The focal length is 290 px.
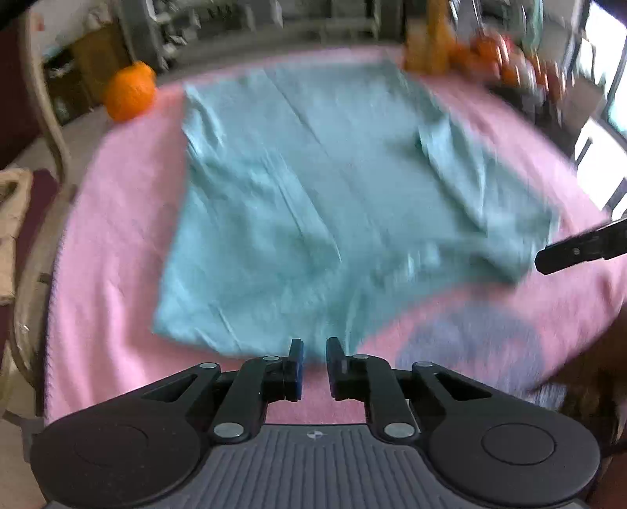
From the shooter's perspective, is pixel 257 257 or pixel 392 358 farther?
pixel 257 257

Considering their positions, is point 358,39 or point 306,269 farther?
point 358,39

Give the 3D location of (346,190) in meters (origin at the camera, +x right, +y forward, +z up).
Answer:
(0.026, 0.240, 0.073)

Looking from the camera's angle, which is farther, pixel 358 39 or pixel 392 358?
pixel 358 39

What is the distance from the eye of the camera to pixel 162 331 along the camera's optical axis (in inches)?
6.84

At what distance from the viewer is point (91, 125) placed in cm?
127.2

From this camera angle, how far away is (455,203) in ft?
0.764

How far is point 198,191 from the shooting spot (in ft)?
0.795

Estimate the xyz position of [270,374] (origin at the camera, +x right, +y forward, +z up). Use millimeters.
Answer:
(-15, 94, -33)

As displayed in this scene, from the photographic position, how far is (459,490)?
38 mm

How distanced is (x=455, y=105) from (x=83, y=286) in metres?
0.517

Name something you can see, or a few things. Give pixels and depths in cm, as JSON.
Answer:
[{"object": "fruit", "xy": [506, 63], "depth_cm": 35.6}]

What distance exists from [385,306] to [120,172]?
336 mm

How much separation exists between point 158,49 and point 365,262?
2291 mm

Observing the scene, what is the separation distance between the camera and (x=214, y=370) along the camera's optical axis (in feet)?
0.292

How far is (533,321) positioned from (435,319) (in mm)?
86

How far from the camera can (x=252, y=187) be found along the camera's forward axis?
24.4cm

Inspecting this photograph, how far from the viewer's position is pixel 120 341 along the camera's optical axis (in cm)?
17.4
